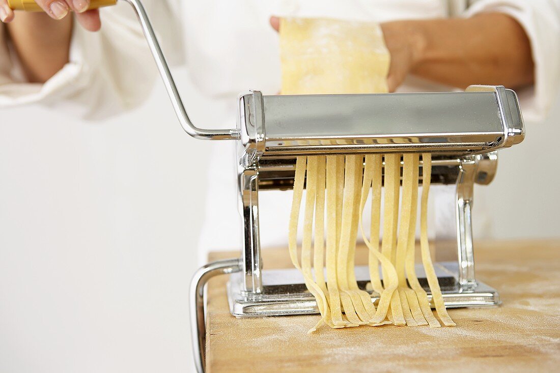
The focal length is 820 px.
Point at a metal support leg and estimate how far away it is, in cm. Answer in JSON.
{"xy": [465, 223], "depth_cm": 62.1}
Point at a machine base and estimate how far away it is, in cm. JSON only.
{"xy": [303, 302], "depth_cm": 58.1}
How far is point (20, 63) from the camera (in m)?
0.827
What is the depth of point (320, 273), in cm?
59.4
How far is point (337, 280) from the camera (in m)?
0.597
